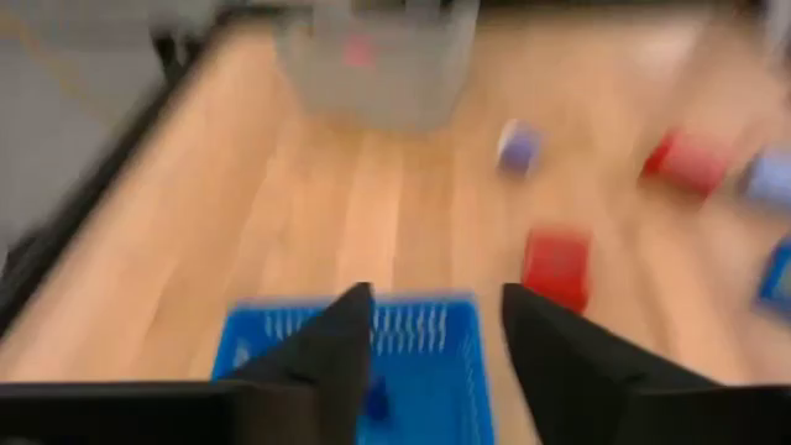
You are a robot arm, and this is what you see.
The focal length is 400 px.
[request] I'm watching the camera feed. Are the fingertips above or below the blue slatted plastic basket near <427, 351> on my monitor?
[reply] above
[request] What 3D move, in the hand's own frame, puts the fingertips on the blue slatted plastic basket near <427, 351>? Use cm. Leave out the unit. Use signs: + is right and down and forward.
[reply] (+0.8, +11.4, +12.6)
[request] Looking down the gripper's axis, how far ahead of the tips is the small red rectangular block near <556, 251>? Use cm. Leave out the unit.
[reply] 17.1
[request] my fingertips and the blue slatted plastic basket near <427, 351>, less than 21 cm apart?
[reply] yes
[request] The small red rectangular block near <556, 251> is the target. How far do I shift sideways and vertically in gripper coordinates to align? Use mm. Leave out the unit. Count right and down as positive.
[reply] (+104, +61)
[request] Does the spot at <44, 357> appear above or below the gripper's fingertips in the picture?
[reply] below
